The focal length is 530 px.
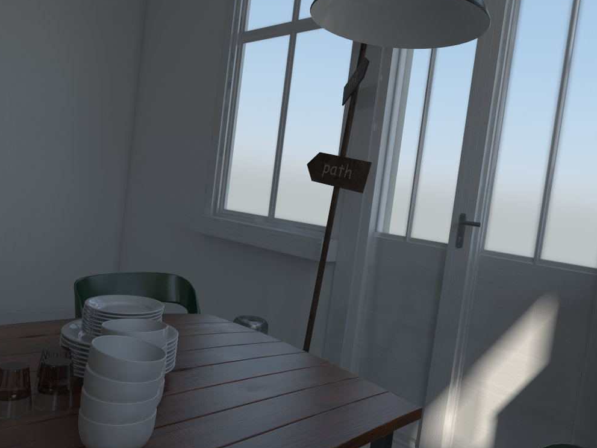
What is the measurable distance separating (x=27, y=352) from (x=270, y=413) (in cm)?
74

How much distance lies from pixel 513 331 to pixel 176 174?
3.15 m

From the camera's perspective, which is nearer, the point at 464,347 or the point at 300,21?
the point at 464,347

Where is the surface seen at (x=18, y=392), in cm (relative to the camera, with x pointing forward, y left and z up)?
(846, 445, -267)

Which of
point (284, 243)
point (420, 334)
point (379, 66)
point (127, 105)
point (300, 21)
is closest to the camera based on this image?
point (420, 334)

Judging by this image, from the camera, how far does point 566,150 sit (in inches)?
95.2

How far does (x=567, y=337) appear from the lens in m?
2.35

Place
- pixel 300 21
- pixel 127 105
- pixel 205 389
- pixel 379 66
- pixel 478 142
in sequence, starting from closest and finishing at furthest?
pixel 205 389 → pixel 478 142 → pixel 379 66 → pixel 300 21 → pixel 127 105

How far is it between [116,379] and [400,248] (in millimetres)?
2252

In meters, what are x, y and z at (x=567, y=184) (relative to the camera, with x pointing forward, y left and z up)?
(2.41, -1.21, 0.18)

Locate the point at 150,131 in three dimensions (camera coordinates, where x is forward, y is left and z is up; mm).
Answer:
(5067, 1400, 870)

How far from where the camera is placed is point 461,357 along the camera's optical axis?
2689mm

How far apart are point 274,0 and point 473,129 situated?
2036mm

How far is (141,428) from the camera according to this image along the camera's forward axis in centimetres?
99

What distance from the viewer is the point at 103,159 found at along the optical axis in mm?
5164

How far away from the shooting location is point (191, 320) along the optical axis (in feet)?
6.87

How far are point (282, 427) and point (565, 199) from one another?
1.81 metres

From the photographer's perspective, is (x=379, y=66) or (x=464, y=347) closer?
(x=464, y=347)

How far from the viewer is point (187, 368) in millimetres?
1539

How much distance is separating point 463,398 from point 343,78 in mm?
2033

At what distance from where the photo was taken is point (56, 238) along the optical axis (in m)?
4.95

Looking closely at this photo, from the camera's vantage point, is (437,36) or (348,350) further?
(348,350)

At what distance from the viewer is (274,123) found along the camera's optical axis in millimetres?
3882
